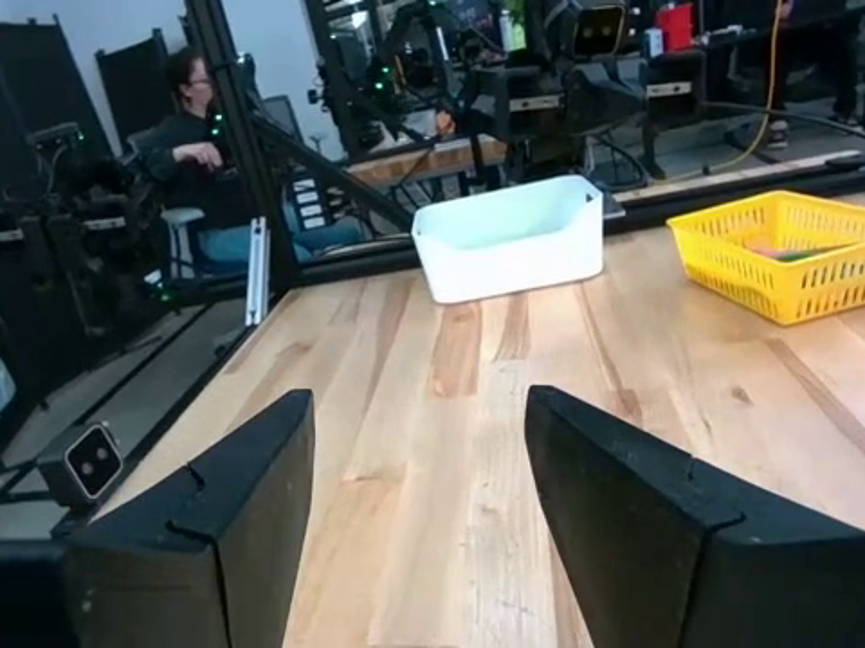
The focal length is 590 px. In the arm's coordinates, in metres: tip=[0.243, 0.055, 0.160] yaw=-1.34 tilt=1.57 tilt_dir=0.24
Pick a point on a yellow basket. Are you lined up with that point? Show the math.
Yellow basket: at (846, 278)
Spot straight below the gripper: below the picture
Error right in the picture ≈ 0.291 m
Error up in the picture ≈ 0.302 m
Picture right, in the arm's axes = (cos(yaw), sin(yaw)) = (cos(-1.34), sin(-1.34)) = (0.229, -0.973)
Picture up, in the arm's axes = (-sin(yaw), cos(yaw)) = (0.973, 0.229)
Move = error right × picture right + error up × picture up = 0.291 × (0.229, -0.973) + 0.302 × (0.973, 0.229) = (0.360, -0.214) m
New position = tip + move = (0.243, 0.055) + (0.360, -0.214) = (0.603, -0.159) m
Distance to move = √(0.360² + (-0.214)²) = 0.419 m
Lined up (within 0.02 m)? 0.419 ≥ 0.02, so no
